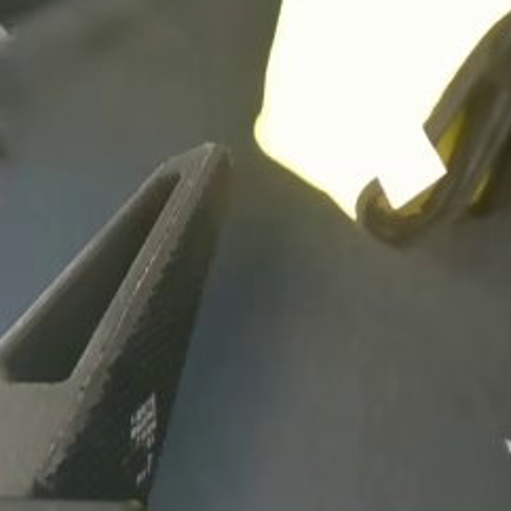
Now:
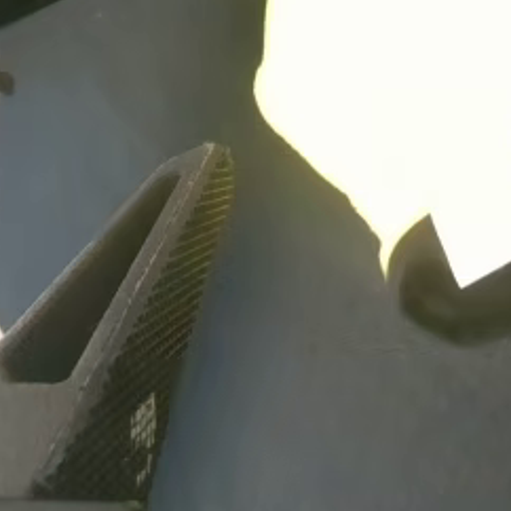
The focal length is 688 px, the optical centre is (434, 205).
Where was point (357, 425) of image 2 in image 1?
[321, 372]
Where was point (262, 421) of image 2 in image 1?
[247, 391]
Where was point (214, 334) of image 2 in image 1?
[205, 335]
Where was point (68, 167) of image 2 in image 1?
[68, 230]
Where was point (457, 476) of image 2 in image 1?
[392, 386]
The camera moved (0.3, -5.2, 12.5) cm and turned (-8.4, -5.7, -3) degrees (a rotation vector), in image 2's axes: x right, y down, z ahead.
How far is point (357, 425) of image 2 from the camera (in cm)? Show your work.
Match in image 1: (321, 372)
Lens distortion: small
Without the rotation = (321, 372) rotated by (8.4, 5.7, 3) degrees = (387, 263)
Shift in y = 263 - 425 = -162 px
Pixels from centre = 263 - 205 = 58 px
Depth = (focal length * move down - pixels from centre * move ahead) / shift = (688 * (-5.2) - 58 * 12.5) / (-162) = (-3577.6 - 725) / (-162) = -4302.6 / (-162) = 26.6 cm
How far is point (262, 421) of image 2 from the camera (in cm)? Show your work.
Match in image 1: (247, 391)
Lens distortion: small
Without the rotation = (247, 391) rotated by (8.4, 5.7, 3) degrees = (316, 276)
Shift in y = 276 - 421 = -145 px
Pixels from centre = 276 - 205 = 71 px
Depth = (focal length * move down - pixels from centre * move ahead) / shift = (688 * (-5.2) - 71 * 12.5) / (-145) = (-3577.6 - 887.5) / (-145) = -4465.1 / (-145) = 30.8 cm
